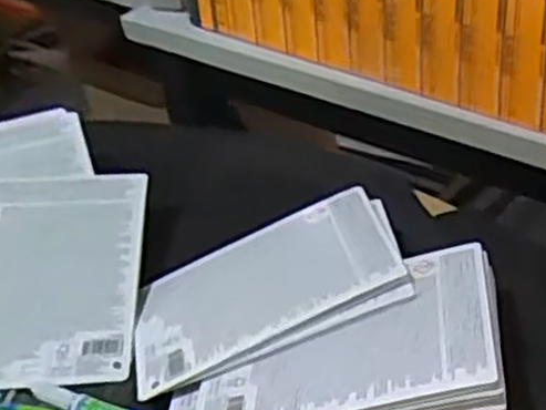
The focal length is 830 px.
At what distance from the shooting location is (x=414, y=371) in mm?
420

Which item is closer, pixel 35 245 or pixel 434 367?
pixel 434 367

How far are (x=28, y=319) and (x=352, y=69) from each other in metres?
0.373

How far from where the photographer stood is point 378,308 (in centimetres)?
46.9

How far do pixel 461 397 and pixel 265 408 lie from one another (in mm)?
108

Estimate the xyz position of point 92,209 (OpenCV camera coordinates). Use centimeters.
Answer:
(-12.0, 0.6, 60.7)

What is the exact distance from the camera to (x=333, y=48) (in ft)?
2.570

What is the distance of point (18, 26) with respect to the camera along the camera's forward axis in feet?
8.205

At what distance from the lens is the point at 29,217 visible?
608 mm

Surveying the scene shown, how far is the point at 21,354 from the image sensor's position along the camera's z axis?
538 millimetres

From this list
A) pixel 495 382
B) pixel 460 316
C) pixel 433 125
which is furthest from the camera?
pixel 433 125

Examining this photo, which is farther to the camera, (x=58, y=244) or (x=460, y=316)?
(x=58, y=244)

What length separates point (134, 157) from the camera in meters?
0.760

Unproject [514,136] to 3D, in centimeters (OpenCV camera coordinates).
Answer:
(19.5, -5.6, 66.7)

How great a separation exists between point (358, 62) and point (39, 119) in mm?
274

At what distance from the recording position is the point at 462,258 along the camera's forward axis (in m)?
0.483

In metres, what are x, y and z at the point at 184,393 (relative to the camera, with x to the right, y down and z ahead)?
(-0.050, 0.109, 0.485)

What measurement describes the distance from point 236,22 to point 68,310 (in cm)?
39.7

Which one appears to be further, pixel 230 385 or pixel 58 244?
pixel 58 244

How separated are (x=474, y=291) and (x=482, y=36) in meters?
0.275

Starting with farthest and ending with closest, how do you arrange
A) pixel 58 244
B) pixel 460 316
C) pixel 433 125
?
pixel 433 125 → pixel 58 244 → pixel 460 316

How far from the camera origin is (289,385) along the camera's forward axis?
452mm

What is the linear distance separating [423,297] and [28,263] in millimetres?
271
